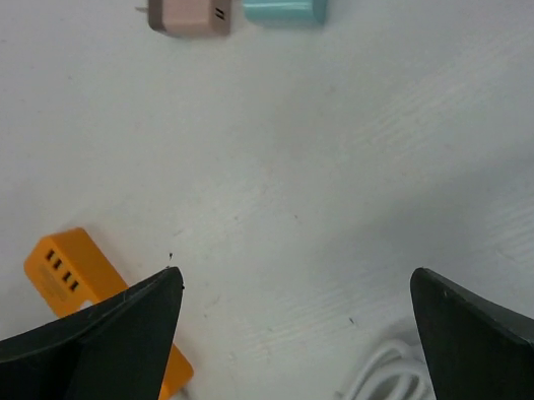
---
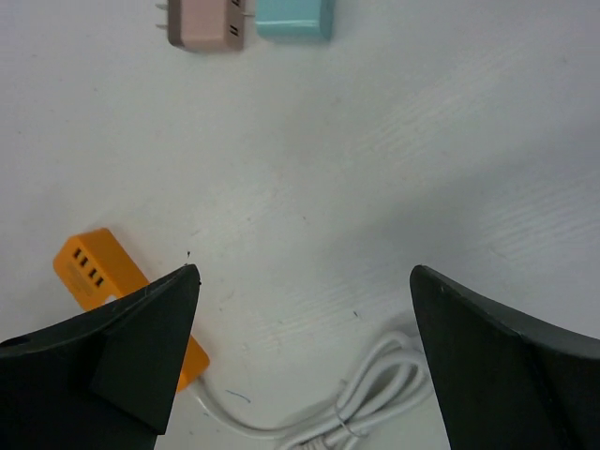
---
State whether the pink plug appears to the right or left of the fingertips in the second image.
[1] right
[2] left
2
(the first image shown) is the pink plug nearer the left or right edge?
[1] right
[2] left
2
